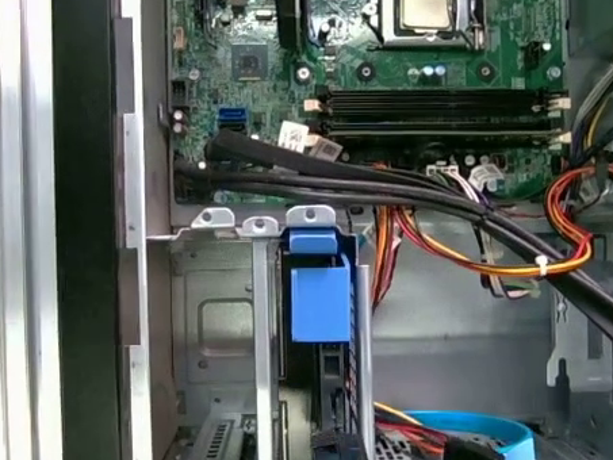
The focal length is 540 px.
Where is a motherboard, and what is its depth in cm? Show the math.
Pixel: (352, 37)
Opposite edges: (172, 55), (562, 55)
Span in pixels = 562 - 172 = 390 px
Real span: about 24.2 cm
Distance from the camera = focal length * real span / span in pixels = 540 * 24.2 / 390 = 33.5 cm
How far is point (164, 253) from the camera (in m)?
0.32
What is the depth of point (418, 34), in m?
0.32
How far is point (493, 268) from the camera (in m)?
0.25
